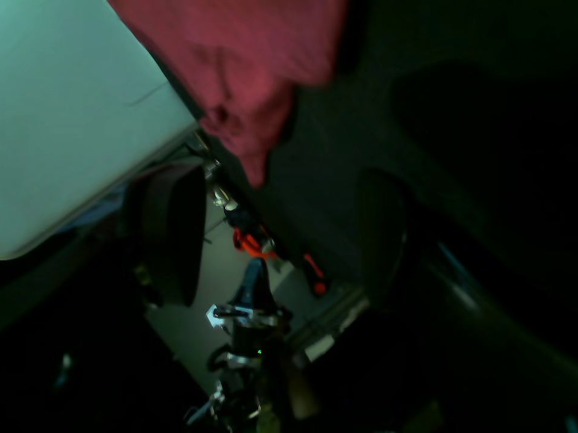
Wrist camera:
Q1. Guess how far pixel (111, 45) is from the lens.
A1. 24.1 in.

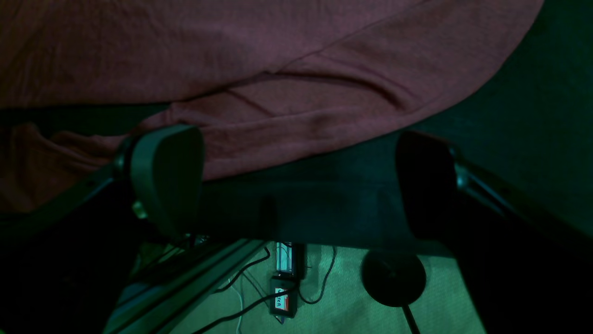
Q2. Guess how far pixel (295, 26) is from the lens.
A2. 8.9 in.

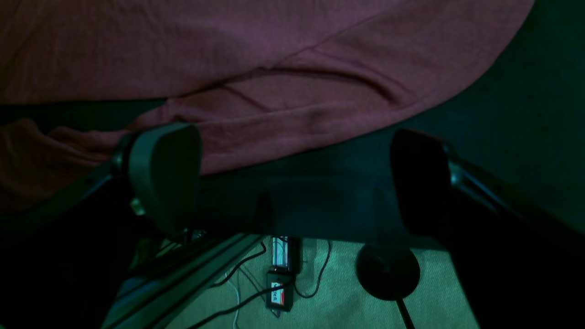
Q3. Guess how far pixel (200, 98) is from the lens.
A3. 9.6 in.

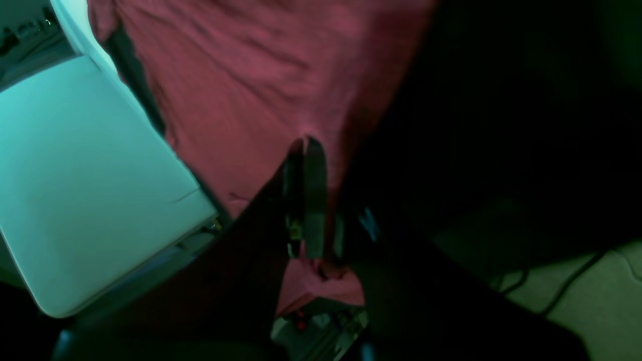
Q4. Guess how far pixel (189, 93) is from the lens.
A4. 13.6 in.

